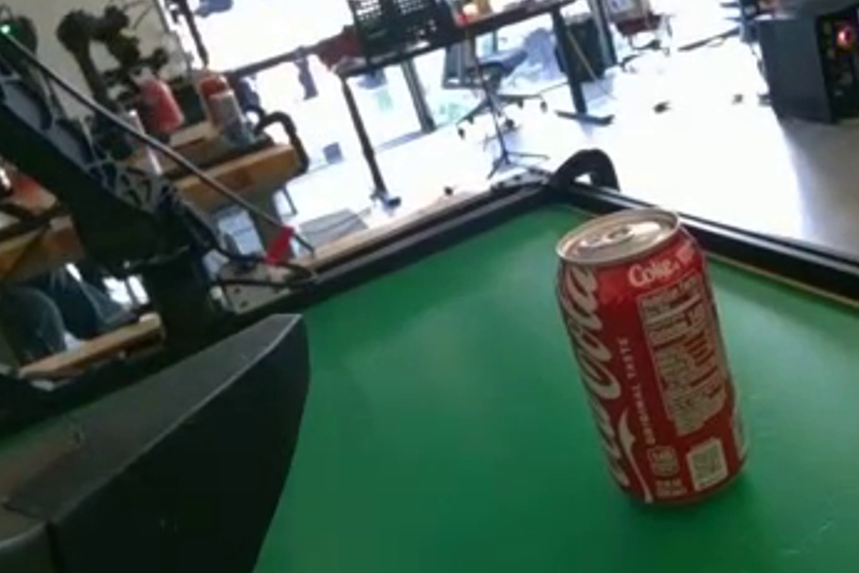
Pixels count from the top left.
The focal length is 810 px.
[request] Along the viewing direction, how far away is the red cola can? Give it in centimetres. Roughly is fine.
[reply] 33 cm.
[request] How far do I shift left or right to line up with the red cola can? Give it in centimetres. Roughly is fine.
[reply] Right: 4 cm.
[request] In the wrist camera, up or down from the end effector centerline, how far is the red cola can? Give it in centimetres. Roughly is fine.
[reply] Down: 11 cm.
